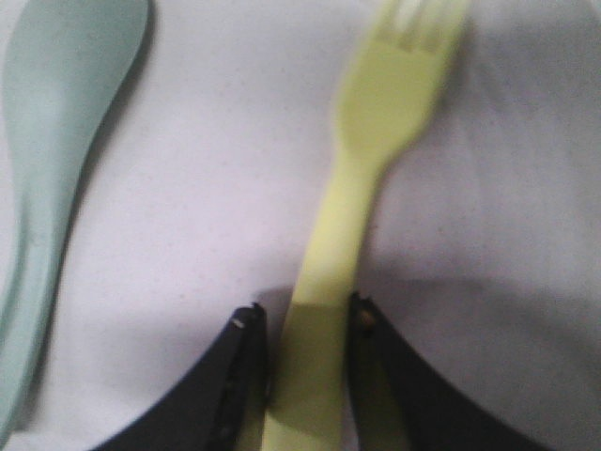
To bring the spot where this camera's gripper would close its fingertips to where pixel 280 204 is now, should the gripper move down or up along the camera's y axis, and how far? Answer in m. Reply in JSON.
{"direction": "up", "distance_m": 0.035}

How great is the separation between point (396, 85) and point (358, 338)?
2.58 inches

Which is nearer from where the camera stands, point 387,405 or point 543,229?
point 387,405

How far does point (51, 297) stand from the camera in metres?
0.134

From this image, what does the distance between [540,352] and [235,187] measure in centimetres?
9.4

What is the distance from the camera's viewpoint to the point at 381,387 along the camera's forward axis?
0.263ft

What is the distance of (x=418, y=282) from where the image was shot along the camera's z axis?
126 mm

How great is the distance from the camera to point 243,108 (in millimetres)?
132

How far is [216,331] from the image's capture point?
0.132 meters

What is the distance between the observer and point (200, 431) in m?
0.065

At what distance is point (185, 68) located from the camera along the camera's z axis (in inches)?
5.24

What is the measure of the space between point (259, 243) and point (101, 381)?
0.061 metres

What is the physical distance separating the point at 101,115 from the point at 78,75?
0.44 inches

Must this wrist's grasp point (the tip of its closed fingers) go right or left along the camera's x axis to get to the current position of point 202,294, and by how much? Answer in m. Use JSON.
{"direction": "left", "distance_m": 0.030}

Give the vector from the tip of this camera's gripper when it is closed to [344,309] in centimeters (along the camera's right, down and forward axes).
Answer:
(0.9, -0.8, 0.2)

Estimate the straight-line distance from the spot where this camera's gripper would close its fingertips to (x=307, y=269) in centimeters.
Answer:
1.8

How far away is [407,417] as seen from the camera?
0.222ft

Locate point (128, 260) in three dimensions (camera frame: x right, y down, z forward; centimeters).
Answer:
(-4.9, 1.3, 13.4)

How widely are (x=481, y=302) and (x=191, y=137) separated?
92 millimetres

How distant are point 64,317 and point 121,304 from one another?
0.68 inches

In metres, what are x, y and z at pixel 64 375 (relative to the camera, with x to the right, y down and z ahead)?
(-0.068, 0.047, 0.135)

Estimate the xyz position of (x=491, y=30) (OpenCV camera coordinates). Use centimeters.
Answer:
(5.2, -4.9, 12.5)

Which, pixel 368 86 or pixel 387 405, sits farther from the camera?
pixel 368 86

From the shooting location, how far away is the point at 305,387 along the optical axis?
0.116m
